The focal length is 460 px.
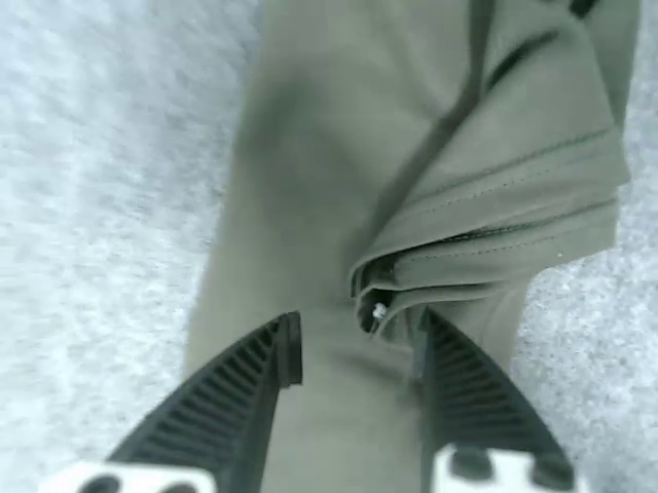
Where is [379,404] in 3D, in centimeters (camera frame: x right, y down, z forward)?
(2.3, 7.0, 20.8)

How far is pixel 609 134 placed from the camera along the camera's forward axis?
0.142 m

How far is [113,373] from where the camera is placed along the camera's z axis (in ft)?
0.781

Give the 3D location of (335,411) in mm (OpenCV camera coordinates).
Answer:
(4, 76, 214)

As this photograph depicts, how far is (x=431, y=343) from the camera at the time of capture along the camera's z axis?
0.378ft

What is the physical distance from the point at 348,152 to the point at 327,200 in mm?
22

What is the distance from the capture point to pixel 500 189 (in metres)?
0.150

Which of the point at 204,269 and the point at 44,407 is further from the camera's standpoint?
the point at 44,407

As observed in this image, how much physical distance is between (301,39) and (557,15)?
0.092 metres

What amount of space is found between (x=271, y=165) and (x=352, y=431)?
126 mm

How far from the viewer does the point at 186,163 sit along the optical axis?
8.13 inches

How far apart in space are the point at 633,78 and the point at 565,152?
0.167 ft

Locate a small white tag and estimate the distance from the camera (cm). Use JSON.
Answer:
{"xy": [379, 311], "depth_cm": 17.8}

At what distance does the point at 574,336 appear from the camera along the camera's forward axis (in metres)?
0.187

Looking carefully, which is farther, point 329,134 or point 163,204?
point 163,204

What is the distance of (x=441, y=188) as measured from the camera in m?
0.156

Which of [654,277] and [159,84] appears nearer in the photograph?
[654,277]

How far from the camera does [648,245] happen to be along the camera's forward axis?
0.574ft
